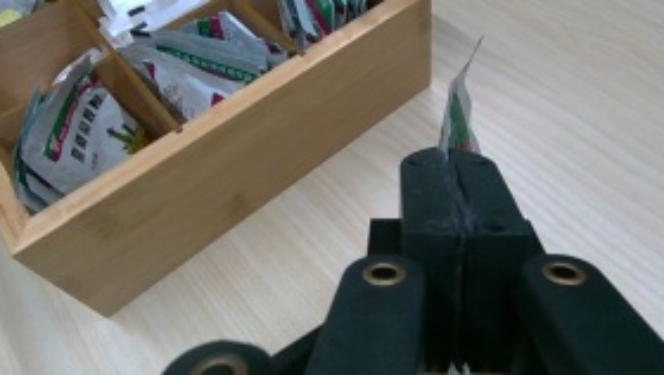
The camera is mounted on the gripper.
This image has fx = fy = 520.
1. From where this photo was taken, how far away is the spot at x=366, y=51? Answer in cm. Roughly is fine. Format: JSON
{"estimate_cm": 27}
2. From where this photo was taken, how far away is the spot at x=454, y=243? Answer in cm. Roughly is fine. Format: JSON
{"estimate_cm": 8}
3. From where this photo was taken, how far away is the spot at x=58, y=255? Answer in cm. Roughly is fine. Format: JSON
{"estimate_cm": 23}
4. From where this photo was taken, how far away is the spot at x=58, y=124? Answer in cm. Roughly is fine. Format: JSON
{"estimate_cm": 25}
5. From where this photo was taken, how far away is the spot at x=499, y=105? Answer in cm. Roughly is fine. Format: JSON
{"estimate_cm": 32}
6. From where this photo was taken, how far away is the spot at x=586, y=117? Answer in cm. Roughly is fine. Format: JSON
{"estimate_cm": 30}
